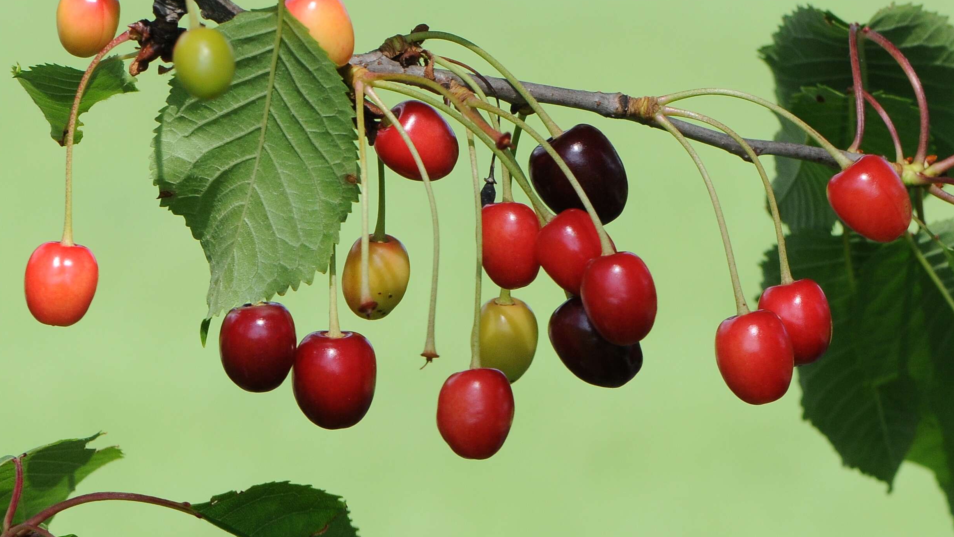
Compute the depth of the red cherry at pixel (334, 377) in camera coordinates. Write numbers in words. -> thirty-six centimetres
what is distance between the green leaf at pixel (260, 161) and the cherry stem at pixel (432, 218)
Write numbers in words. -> five centimetres
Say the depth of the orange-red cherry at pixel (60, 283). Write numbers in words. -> thirty-nine centimetres
